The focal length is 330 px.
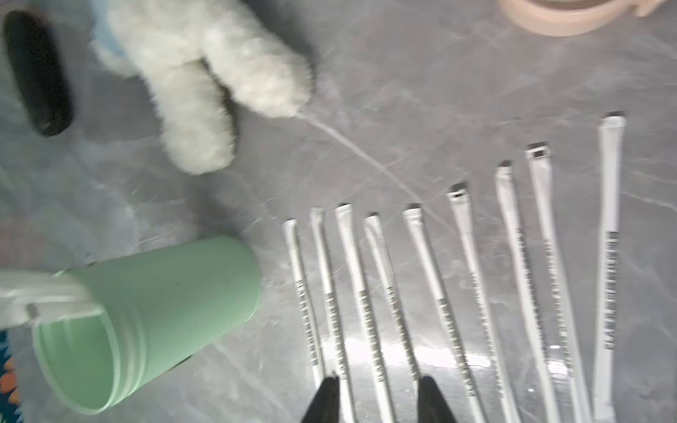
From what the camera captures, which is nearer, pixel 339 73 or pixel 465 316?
pixel 465 316

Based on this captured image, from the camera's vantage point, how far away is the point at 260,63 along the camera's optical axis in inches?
11.84

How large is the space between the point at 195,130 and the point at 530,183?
0.319 m

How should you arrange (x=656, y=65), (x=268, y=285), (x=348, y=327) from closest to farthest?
(x=656, y=65), (x=348, y=327), (x=268, y=285)

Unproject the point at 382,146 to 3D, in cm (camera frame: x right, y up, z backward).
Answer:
(4.5, 5.9, -31.4)

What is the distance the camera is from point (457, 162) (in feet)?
0.938

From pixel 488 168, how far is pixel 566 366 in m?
0.172

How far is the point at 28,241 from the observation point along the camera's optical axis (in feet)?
1.942

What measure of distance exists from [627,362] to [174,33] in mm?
461

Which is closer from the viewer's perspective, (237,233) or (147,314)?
(147,314)

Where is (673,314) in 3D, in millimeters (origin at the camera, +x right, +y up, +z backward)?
(258, -74, -229)

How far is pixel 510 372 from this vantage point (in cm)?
28.4

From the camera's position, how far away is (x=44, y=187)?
1.827 ft

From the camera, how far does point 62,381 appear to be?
11.79 inches

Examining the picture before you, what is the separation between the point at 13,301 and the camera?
217mm

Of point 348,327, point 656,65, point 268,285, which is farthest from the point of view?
point 268,285

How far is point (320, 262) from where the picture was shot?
13.99 inches

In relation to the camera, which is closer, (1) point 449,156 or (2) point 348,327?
(1) point 449,156

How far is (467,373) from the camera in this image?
11.79 inches

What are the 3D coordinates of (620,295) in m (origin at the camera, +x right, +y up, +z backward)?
(0.227, -0.063, -0.242)

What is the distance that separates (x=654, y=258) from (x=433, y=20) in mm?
255

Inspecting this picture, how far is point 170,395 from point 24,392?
37.9 centimetres

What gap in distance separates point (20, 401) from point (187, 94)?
69.5 cm
